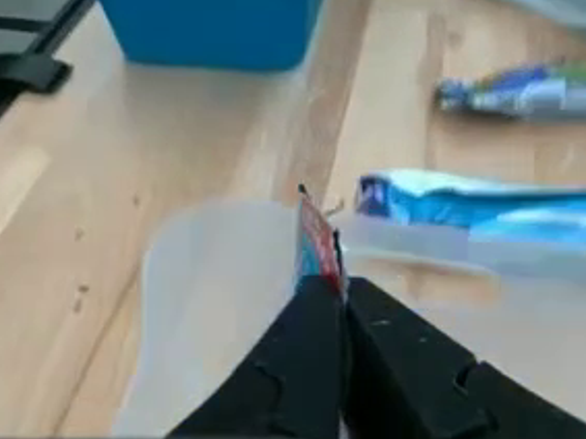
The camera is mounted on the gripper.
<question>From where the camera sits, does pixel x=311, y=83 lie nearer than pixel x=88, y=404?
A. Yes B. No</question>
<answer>B</answer>
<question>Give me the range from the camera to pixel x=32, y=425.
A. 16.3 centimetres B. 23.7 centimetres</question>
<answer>B</answer>
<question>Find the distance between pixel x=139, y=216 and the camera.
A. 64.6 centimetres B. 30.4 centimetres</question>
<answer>B</answer>
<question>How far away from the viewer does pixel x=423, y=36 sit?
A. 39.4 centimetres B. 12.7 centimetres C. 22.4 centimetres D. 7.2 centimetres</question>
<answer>A</answer>
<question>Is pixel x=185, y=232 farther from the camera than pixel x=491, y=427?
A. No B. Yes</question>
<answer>B</answer>
